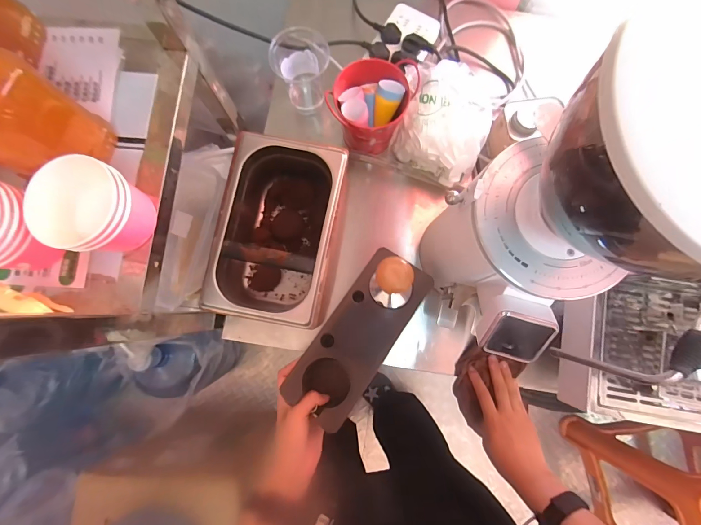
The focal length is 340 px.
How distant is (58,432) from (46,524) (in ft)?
0.959

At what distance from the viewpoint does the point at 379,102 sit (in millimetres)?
520

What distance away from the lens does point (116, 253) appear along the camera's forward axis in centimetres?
35.4

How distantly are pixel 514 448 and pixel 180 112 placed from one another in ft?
2.061

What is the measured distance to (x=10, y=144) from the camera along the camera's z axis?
27.4 centimetres

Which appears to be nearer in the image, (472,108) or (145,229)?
(145,229)

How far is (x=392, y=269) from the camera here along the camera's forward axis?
0.389 metres

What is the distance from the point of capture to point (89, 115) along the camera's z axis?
1.111 ft

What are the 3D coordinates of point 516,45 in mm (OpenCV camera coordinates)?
(309, -407, 627)

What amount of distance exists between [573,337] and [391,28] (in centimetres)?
58.7

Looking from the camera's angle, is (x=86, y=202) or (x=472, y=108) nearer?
(x=86, y=202)

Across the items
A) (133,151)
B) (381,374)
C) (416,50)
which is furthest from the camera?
(381,374)

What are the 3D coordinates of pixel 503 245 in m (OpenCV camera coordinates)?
(0.148, -0.017, 0.324)

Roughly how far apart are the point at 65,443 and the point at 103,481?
0.438 metres

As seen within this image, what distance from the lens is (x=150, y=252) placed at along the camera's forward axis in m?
0.359

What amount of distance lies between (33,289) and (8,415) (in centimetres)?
90.7

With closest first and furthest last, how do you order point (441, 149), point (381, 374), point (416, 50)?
point (441, 149) < point (416, 50) < point (381, 374)

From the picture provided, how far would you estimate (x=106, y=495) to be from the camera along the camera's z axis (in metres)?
0.797

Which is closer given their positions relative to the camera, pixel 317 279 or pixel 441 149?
pixel 317 279

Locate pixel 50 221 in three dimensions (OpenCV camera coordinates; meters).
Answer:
(-0.278, -0.038, 0.311)

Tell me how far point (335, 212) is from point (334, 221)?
1.4 centimetres

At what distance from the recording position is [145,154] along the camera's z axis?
370 millimetres

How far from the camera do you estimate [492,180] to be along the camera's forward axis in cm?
33.3
